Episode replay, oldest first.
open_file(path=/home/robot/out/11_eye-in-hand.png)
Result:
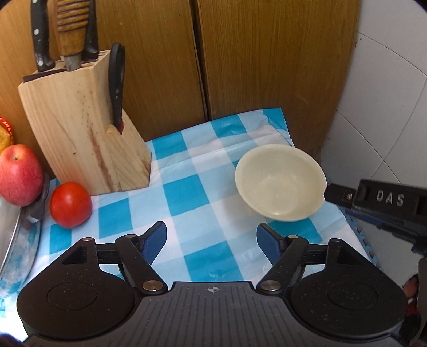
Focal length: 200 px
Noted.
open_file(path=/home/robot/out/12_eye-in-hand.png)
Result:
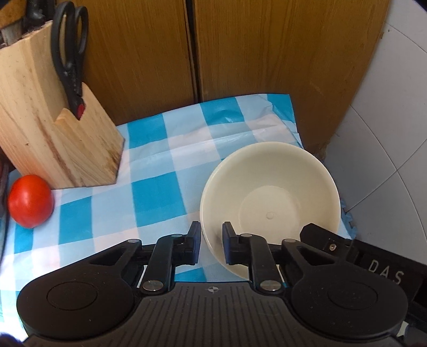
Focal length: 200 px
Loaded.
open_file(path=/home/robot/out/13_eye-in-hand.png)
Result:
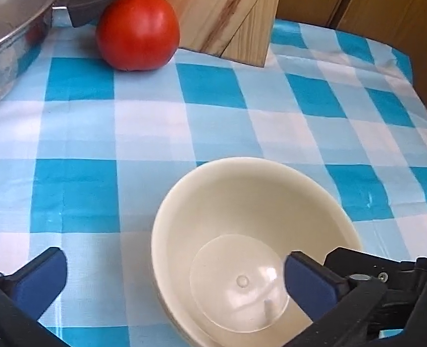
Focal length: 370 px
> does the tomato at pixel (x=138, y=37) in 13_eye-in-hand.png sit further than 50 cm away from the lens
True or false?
False
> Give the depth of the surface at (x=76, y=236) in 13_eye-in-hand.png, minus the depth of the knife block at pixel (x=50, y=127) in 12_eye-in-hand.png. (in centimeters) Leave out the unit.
7.1
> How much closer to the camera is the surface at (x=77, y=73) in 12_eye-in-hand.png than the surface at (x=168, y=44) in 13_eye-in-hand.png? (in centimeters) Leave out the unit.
15.3
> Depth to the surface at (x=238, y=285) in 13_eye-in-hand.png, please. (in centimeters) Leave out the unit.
20.6
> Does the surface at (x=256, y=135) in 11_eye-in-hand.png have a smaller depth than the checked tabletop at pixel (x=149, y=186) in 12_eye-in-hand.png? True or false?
False
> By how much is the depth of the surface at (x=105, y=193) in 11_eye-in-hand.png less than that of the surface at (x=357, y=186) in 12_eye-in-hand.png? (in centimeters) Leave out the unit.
15.1
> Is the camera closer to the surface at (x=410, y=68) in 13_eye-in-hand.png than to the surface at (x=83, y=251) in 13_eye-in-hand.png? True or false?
False
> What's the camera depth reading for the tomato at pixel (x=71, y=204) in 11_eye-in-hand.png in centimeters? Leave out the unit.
22.6
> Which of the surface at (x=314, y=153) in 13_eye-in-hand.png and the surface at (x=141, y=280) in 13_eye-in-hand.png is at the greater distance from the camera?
surface at (x=314, y=153) in 13_eye-in-hand.png
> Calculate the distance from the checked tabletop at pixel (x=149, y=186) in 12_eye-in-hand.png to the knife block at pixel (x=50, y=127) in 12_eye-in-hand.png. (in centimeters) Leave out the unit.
12.9
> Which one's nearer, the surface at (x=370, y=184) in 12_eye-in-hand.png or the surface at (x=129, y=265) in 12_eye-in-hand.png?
surface at (x=129, y=265) in 12_eye-in-hand.png
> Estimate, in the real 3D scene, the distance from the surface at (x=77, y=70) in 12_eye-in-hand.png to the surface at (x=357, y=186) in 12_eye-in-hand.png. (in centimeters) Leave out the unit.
61.5
